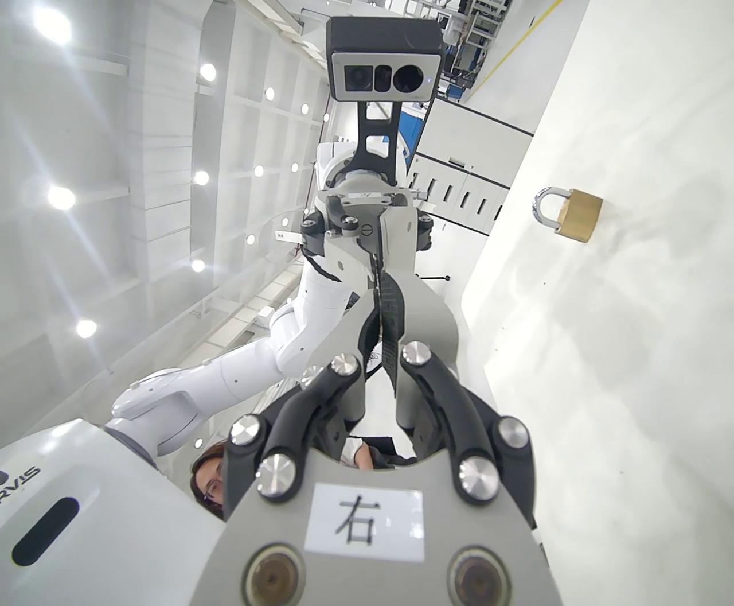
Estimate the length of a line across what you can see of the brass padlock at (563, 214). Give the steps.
Physical size ≈ 4.4 cm
Endpoints: (558, 233), (572, 189)
Size in the image = √((572 − 558)² + (233 − 189)²) = 46 px
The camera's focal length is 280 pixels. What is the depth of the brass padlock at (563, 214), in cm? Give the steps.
Distance from the camera = focal length × physical size ÷ size in the image = 280 × 4.4 ÷ 46 = 26.8 cm
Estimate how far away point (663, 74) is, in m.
0.214
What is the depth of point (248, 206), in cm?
460.0
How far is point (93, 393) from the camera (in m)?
3.059
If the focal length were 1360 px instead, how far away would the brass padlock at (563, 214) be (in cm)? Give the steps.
Distance from the camera = focal length × physical size ÷ size in the image = 1360 × 4.4 ÷ 46 = 130.1 cm
